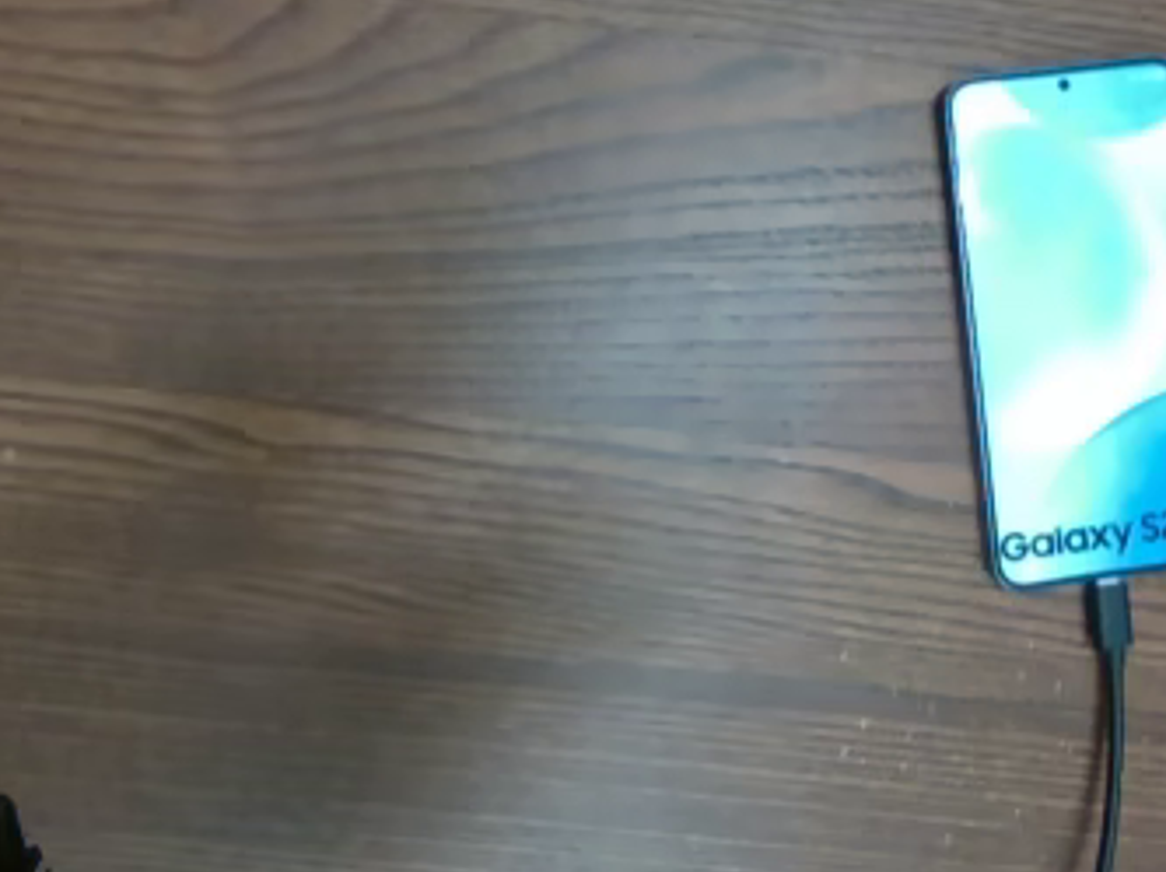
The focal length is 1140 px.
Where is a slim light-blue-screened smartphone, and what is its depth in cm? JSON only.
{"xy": [1083, 320], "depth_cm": 34.8}
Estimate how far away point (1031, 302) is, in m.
0.347
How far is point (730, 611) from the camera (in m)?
0.355
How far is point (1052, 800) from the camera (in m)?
0.367
